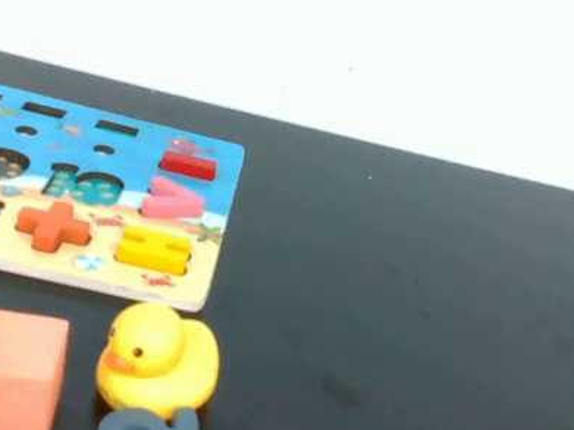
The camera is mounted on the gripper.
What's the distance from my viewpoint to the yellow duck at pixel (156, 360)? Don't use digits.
Thirty-one centimetres.
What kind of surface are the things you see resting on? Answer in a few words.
A dark, flat tabletop
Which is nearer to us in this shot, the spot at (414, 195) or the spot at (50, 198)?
The spot at (50, 198).
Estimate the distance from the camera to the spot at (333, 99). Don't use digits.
Fifty-eight centimetres.
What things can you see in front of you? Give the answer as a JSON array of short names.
["beach-themed puzzle board with colourful pieces", "yellow toy duck", "salmon-coloured block"]
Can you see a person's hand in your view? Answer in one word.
No
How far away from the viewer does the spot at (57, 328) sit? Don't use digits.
Thirty-one centimetres.
